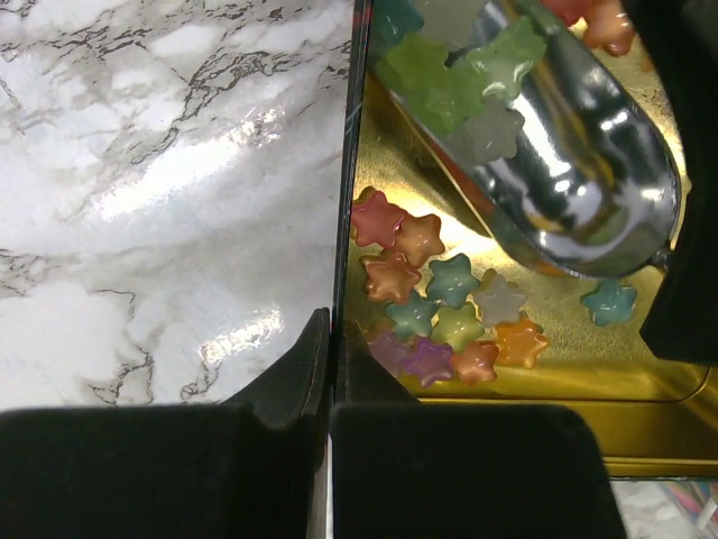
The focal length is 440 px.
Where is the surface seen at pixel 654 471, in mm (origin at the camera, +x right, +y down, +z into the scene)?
(108, 72, 160)

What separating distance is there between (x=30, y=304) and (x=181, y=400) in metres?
0.070

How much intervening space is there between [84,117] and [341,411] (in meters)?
0.166

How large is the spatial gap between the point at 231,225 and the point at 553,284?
12.6 centimetres

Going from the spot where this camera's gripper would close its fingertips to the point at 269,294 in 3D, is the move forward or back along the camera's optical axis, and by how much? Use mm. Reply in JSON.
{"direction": "forward", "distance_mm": 28}

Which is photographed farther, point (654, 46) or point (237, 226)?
point (237, 226)

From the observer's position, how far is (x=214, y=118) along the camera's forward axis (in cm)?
15.5

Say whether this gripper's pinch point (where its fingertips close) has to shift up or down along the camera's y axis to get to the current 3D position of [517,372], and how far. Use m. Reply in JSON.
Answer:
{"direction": "down", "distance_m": 0.022}

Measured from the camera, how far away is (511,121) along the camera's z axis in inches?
4.80

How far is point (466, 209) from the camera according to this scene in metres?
0.159

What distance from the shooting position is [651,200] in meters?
0.120

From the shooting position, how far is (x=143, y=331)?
178 millimetres

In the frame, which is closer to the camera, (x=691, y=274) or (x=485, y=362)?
(x=691, y=274)

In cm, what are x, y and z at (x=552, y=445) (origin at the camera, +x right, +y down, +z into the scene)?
(1.4, 1.2, 3.1)

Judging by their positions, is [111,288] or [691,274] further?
[111,288]

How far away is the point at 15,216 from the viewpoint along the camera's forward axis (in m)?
0.161

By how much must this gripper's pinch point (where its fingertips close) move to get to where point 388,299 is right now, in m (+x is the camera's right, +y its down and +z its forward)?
(0.016, -0.010, 0.017)

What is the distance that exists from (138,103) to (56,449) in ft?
0.496

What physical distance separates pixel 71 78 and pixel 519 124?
0.148 m

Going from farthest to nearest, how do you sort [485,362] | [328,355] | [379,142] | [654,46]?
[485,362], [379,142], [328,355], [654,46]

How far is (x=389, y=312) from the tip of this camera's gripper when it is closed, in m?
0.026

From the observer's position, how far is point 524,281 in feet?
0.555

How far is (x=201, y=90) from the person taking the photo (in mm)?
152

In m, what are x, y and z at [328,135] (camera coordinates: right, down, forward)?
(-0.012, -0.051, 0.159)

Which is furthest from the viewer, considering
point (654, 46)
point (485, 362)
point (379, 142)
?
point (485, 362)

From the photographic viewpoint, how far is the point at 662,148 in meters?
0.118
